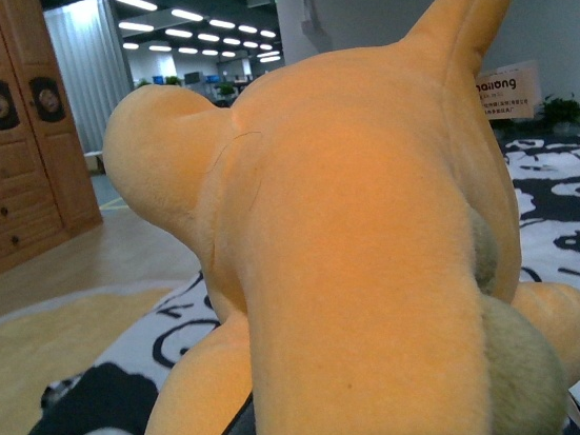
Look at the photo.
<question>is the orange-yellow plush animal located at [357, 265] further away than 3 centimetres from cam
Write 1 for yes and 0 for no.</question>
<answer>1</answer>
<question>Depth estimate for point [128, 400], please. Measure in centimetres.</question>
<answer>43.8 centimetres</answer>
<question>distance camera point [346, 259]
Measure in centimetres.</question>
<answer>6.4 centimetres</answer>
